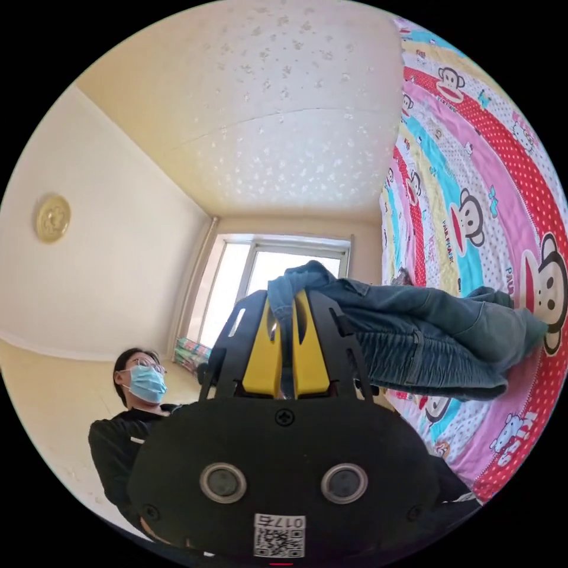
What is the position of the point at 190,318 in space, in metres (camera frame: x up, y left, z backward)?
(-0.425, 1.387, -2.155)

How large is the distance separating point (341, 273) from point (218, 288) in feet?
5.943

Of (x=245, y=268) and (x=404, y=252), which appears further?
(x=245, y=268)

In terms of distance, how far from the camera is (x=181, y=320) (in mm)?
2114

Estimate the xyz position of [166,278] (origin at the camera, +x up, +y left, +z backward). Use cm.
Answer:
(13.7, 164.7, -192.6)

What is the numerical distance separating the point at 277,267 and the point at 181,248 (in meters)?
1.423

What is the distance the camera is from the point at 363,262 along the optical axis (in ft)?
5.298

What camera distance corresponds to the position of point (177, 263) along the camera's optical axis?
2.049 m

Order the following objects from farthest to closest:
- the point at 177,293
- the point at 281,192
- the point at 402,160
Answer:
the point at 177,293 → the point at 281,192 → the point at 402,160

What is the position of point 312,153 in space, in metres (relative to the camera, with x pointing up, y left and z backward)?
(1.060, -0.212, -1.027)

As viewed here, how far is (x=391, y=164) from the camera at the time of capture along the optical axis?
0.861 metres

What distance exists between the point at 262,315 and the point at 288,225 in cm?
205.5

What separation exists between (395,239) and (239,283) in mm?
1942

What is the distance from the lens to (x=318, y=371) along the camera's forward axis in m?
0.064

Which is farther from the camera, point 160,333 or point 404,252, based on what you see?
point 160,333

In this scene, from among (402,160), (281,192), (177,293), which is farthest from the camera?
(177,293)

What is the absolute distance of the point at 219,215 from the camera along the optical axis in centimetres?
224.2

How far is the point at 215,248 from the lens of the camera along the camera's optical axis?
234.7 centimetres

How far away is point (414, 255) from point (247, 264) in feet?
6.720

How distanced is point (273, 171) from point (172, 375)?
257.3cm

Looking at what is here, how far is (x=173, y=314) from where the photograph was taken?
215.4 centimetres

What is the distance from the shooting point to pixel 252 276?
2.284 meters

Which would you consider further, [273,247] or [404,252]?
[273,247]
